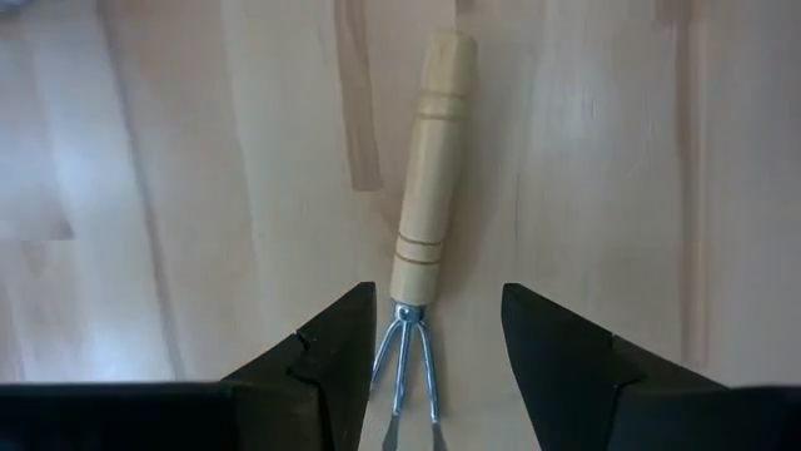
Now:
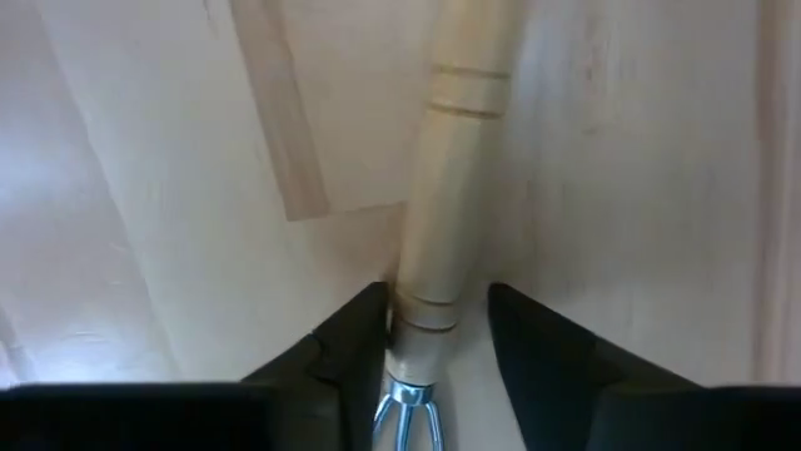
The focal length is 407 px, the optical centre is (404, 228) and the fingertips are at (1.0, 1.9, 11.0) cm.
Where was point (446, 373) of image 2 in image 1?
[436, 306]
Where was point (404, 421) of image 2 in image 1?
[405, 336]
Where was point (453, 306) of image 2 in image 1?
[438, 247]
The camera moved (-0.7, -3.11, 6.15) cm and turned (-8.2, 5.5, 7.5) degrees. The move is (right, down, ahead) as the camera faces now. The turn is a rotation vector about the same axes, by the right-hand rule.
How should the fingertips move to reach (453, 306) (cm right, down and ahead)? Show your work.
Match in image 1: (438, 247)
Lens distortion: small
Without the rotation = (438, 247) rotated by (8.2, -5.5, -7.5) degrees = (397, 187)
Parallax in y = 187 - 306 = -119 px
Pixels from centre = 187 - 228 = -41 px
Depth = (focal length * move down - pixels from centre * move ahead) / parallax = (407 * (-3.11) - (-41) * 6.15) / (-119) = (-1265.77 - (-252.15)) / (-119) = -1013.62 / (-119) = 8.5 cm
Right of the camera = (x - centre x) * depth / focal length = (453 - 404) * 8.5 / 407 = 1.0 cm
Down from the camera = (y - centre y) * depth / focal length = (306 - 228) * 8.5 / 407 = 1.6 cm
From the fingertips = (right, down, depth) - fingertips = (1.0, 1.6, 8.5) - (1.0, 1.9, 11.0) = (0.0, -0.3, -2.5) cm
Between the fingers? maybe
